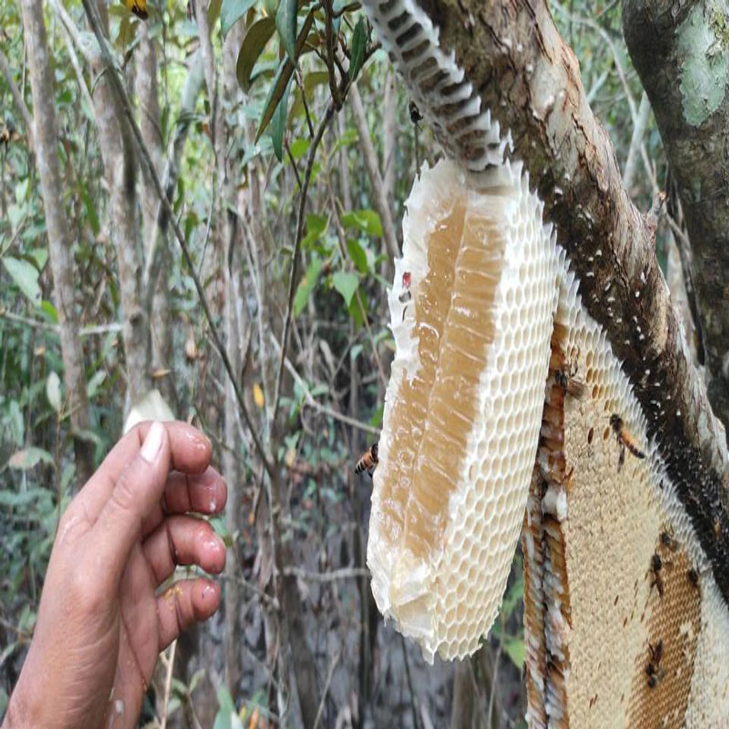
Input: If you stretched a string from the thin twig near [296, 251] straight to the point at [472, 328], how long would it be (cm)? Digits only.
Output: 32.6
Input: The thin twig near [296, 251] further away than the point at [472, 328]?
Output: Yes.
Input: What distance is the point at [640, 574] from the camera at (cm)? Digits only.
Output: 66.0
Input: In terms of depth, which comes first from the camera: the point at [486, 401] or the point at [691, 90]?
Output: point at [486, 401]
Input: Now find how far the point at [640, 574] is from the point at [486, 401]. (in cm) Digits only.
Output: 21.4
